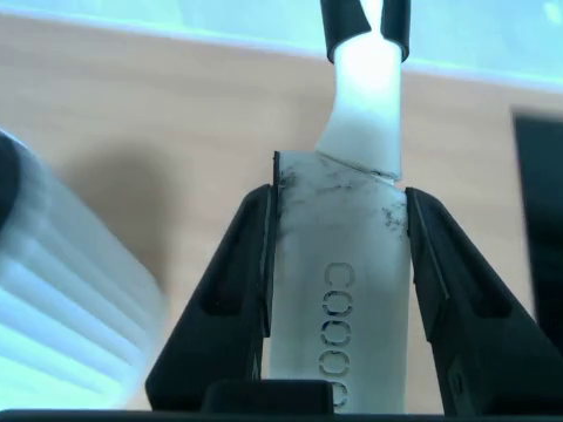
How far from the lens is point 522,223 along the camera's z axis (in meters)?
0.436

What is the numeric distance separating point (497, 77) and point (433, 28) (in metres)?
0.131

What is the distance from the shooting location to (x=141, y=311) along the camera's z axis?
0.322 metres

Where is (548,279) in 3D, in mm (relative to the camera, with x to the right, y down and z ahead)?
(295, 76, 397)

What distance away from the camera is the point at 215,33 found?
626 mm

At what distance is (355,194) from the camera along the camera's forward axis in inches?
5.09

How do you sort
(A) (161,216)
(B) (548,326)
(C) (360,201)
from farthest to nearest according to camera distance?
1. (A) (161,216)
2. (B) (548,326)
3. (C) (360,201)

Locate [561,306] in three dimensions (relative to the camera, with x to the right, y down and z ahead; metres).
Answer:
(0.299, 0.103, 0.382)

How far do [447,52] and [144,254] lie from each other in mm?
501

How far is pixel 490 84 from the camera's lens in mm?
540

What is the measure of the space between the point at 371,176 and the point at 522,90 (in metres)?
0.538

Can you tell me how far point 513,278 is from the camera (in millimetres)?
396

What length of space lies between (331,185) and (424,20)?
0.490 meters

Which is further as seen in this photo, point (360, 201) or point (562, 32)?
point (562, 32)

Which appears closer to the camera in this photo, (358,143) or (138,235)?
(358,143)

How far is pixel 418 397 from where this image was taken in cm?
32.3

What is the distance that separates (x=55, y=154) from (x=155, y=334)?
336mm

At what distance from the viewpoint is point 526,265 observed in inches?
15.97

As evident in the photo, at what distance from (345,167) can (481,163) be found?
440 mm

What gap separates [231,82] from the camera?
1.920ft

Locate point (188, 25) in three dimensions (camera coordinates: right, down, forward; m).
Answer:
(-0.151, -0.303, 0.633)

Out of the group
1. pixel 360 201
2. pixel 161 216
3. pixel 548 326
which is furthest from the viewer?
pixel 161 216

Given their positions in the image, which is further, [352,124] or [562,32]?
[562,32]
